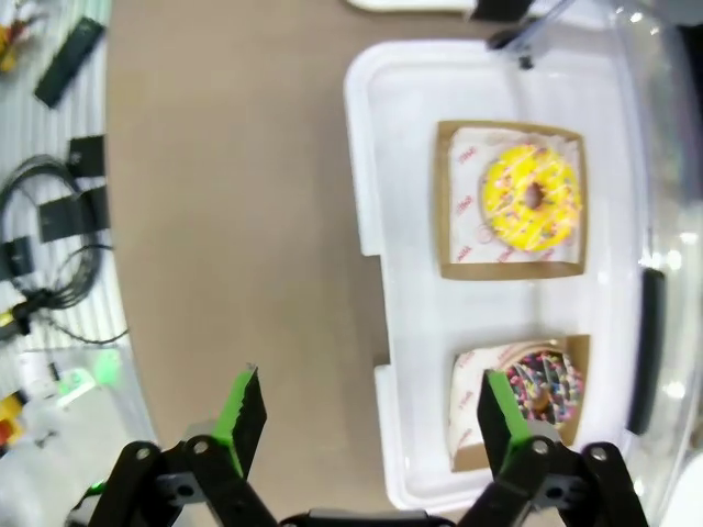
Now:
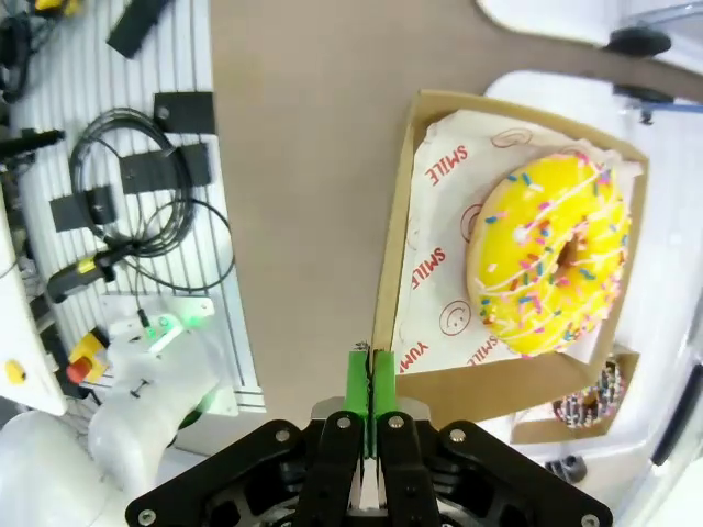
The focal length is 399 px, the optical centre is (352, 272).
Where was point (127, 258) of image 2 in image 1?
[44, 311]
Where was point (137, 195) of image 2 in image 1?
[51, 244]
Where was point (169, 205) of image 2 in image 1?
[79, 252]
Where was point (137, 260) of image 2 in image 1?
[52, 313]
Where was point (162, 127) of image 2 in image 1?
[73, 173]
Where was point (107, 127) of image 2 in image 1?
[27, 175]
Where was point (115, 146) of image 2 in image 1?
[34, 195]
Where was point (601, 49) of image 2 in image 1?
[470, 18]
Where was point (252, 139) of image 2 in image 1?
[134, 152]
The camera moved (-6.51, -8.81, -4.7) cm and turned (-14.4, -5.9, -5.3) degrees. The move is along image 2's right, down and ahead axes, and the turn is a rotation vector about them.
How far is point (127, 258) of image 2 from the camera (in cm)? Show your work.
Match in image 1: (44, 311)
Lens distortion: too large to triangulate
Estimated depth ≈ 58.0 cm
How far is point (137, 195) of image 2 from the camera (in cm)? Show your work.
Match in image 1: (51, 244)
Lens distortion: too large to triangulate
Estimated depth ≈ 53.2 cm
